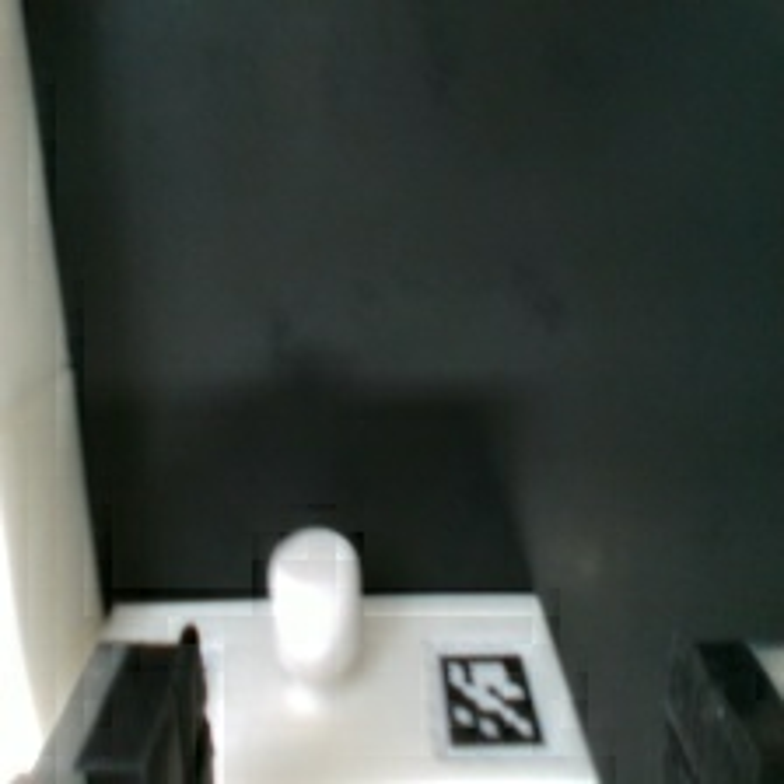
Q: To push the round white knob away from the printed black-and-white tag at (484, 698), should I put my hand on the right or left side of the round white knob, as seen from the camera?
A: Right
Q: Would pushing the printed black-and-white tag at (484, 698) to the left, as seen from the camera, move it toward the round white knob?
A: Yes
